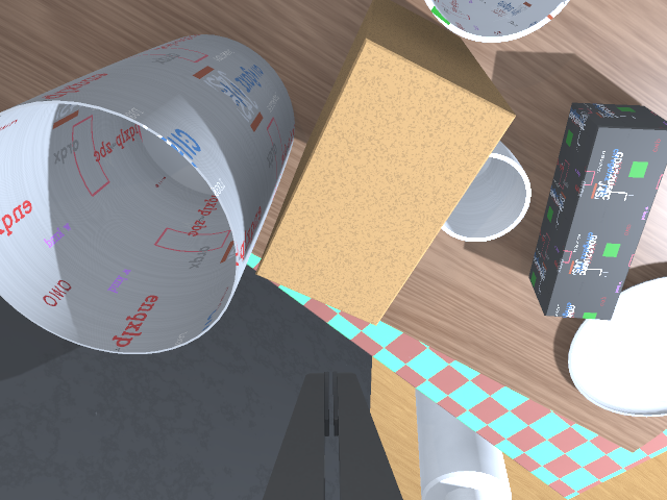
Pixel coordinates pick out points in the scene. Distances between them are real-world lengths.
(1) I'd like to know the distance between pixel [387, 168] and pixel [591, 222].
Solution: 7.8in
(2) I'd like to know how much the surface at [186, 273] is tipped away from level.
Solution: 89°
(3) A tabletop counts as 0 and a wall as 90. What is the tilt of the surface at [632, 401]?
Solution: 19°
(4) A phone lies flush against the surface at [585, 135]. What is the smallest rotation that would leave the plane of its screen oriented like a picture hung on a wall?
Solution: 0°
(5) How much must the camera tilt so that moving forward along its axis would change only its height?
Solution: 31°
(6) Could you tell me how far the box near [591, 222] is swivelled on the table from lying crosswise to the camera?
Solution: 89°
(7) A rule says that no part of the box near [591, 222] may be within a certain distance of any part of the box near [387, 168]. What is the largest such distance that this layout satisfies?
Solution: 3.4in
